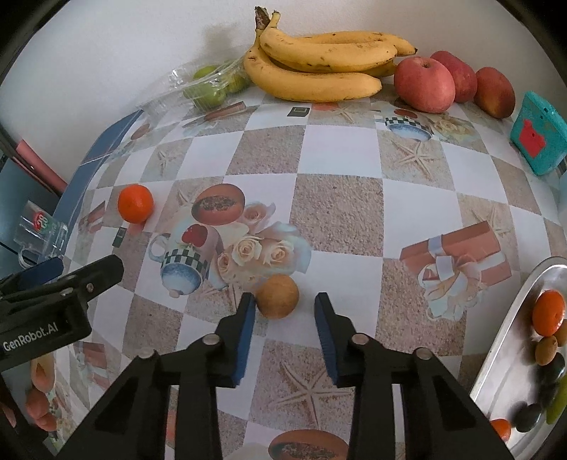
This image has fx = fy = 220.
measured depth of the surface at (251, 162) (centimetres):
18.5
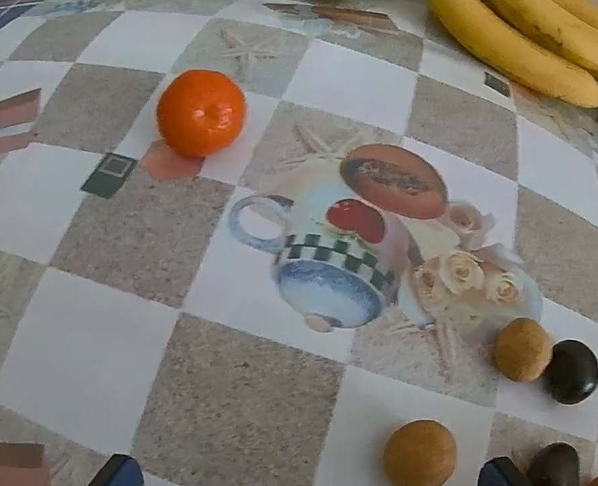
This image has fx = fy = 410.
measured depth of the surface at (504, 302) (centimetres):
17.2
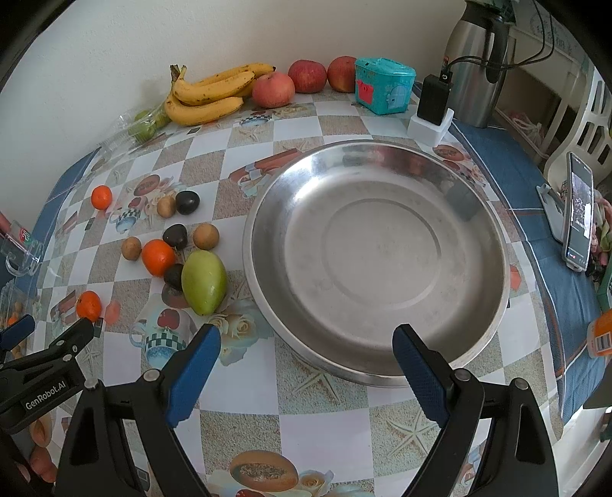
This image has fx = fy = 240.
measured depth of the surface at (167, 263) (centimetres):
19.4
